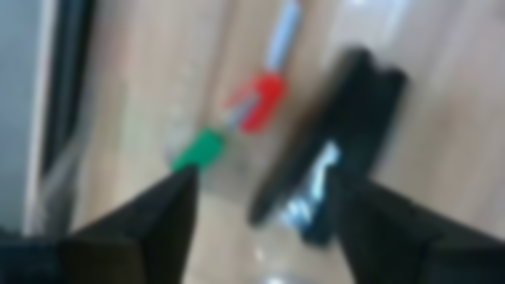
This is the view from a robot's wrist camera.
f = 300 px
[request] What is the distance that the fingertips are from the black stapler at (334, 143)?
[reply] 3.0 inches.
